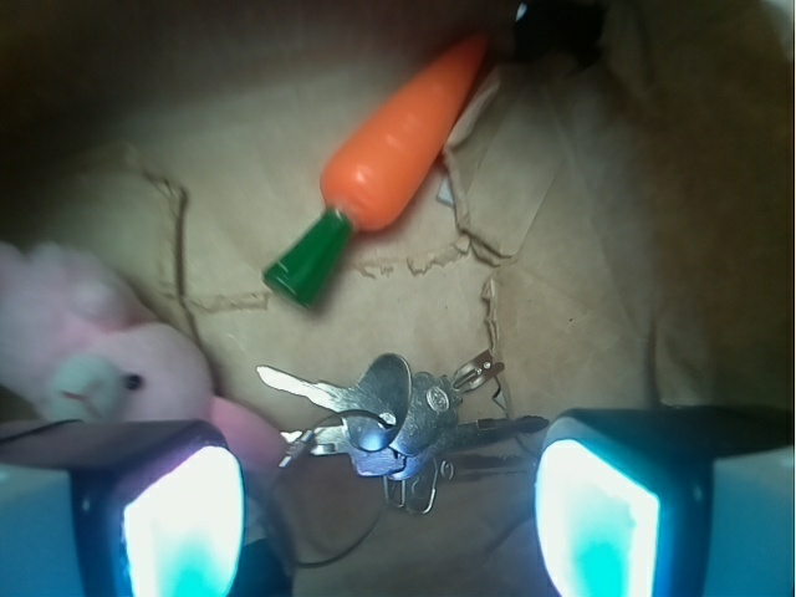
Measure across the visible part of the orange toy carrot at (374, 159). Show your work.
True span ≈ 2.6 cm
Endpoints: (349, 139), (414, 192)
Apparent span = √((414 − 349)² + (192 − 139)²) = 84 px
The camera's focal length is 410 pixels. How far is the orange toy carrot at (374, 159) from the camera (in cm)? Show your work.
Depth = focal length × true span ÷ apparent span = 410 × 2.6 ÷ 84 = 12.7 cm
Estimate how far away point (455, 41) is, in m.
0.152
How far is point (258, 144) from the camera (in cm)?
14.6
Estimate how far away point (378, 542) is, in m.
0.137
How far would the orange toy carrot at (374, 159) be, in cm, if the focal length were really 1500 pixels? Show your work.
Depth = focal length × true span ÷ apparent span = 1500 × 2.6 ÷ 84 = 46.4 cm
